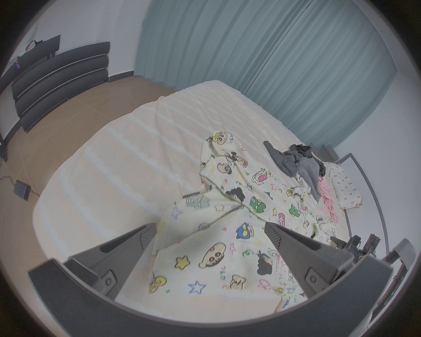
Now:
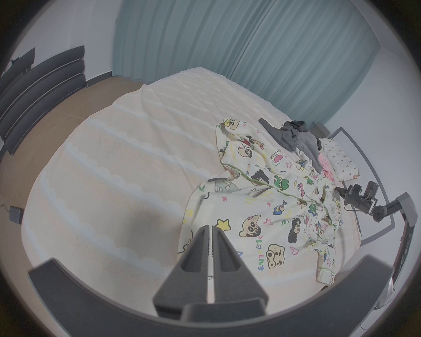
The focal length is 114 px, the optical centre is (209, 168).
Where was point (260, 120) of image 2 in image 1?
[265, 142]
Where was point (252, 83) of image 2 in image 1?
[266, 100]
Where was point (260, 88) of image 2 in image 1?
[274, 106]
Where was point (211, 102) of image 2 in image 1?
[218, 122]
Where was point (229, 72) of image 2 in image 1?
[245, 87]
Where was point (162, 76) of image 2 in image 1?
[181, 82]
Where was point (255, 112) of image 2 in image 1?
[262, 133]
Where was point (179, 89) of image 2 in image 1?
[192, 105]
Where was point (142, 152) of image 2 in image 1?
[149, 167]
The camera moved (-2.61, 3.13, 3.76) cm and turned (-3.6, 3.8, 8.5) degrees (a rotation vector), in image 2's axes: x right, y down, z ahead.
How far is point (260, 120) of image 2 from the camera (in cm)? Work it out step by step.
In image 1: (265, 142)
Lens distortion: too large to triangulate
Depth by eye ~ 47.9 cm
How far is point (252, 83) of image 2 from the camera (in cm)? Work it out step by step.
In image 1: (266, 100)
Lens distortion: too large to triangulate
Depth by eye ~ 113.0 cm
